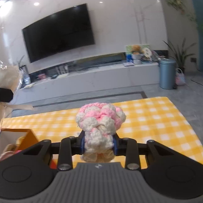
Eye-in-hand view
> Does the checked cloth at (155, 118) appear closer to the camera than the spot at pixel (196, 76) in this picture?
Yes.
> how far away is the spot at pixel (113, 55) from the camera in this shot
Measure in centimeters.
174.0 cm.
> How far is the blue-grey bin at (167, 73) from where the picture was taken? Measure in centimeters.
135.1 cm.
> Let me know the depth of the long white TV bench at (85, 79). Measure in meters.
1.688 m.
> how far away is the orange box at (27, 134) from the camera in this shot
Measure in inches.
11.7 in.
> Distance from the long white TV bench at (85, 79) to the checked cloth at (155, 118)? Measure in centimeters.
140.2 cm.
